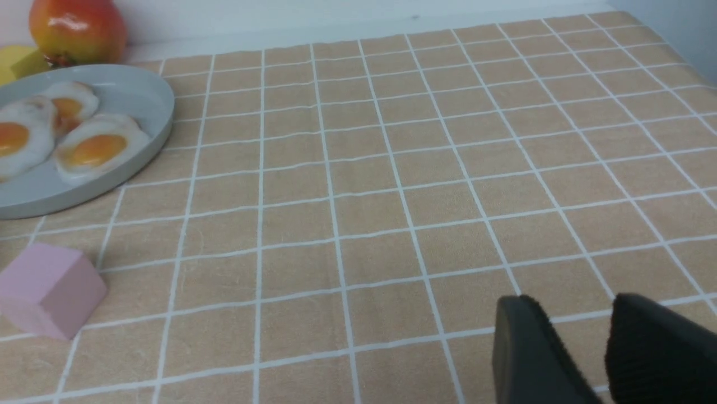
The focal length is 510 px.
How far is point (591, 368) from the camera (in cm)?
24.4
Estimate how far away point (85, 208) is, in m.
0.34
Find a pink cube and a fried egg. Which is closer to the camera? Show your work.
Pink cube: pixel (53, 289), depth ~ 25.3 cm
Fried egg: pixel (108, 139), depth ~ 38.8 cm
Depths: 25.3 < 38.8
Closer to the camera: pink cube
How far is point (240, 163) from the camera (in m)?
0.37
